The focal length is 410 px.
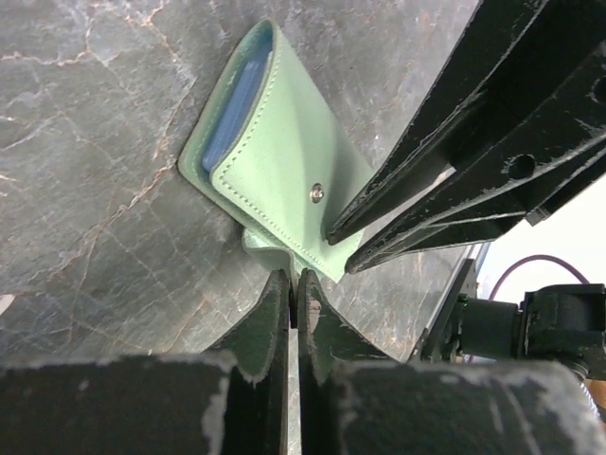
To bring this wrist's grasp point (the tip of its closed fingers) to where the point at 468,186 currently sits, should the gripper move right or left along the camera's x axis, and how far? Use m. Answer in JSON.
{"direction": "right", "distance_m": 0.064}

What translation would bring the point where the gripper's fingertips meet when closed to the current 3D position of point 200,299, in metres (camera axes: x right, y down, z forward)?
(-0.036, 0.008, 0.004)

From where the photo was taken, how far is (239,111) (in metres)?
0.146

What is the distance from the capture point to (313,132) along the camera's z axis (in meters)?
0.170

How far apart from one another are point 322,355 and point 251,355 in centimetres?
1.3

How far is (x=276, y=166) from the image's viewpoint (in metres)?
0.151

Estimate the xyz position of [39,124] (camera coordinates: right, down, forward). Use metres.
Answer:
(-0.069, -0.027, 0.105)

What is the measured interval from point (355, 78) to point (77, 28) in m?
0.172

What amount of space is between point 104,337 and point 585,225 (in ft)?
2.326

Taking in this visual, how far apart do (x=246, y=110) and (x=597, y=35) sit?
113 mm

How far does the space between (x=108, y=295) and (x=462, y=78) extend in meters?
0.141

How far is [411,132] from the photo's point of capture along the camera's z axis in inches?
6.40

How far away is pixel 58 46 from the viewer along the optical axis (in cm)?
10.9

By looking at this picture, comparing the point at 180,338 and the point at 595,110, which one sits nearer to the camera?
the point at 595,110

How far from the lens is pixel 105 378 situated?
0.107 feet

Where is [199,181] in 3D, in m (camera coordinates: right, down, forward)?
(-0.037, -0.016, 0.145)

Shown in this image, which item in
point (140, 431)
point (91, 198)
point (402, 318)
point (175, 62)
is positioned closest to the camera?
point (140, 431)

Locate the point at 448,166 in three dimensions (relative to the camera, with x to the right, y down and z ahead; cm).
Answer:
(6.8, -2.9, 19.2)

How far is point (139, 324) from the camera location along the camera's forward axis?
133 millimetres

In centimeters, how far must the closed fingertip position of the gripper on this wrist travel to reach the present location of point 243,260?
3.3

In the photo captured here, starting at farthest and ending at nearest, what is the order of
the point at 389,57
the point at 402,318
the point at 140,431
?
the point at 402,318 → the point at 389,57 → the point at 140,431

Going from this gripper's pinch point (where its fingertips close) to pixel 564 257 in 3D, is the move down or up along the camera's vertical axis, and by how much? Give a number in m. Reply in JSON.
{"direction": "down", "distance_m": 0.029}

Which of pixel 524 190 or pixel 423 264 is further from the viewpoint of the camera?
pixel 423 264

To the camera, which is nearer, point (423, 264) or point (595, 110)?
point (595, 110)

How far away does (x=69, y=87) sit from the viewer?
0.111 m

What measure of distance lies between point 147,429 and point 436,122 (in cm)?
15.2

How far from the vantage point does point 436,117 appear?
15.7 centimetres
